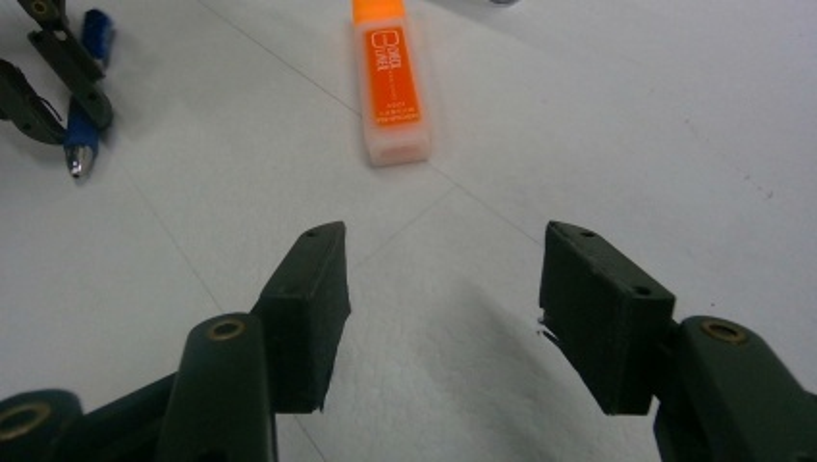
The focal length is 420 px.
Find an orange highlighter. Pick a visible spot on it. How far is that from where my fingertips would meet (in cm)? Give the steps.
Where the fingertips would meet: pixel (440, 255), depth ≈ 11.2 cm
Orange highlighter: pixel (390, 91), depth ≈ 17.0 cm
Forward = object depth - fingertip depth = 17.0 - 11.2 = 5.8 cm
Right of the fingertips ≈ -1.6 cm
Down from the fingertips ≈ -6.3 cm
Distance = sqrt(forward^2 + right^2 + down^2) = sqrt(5.8^2 + (-1.6)^2 + (-6.3)^2) = 8.7 cm
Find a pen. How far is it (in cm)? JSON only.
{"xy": [83, 145], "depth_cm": 18.1}
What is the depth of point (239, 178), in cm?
17.4
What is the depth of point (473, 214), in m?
0.152
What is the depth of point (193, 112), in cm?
20.1
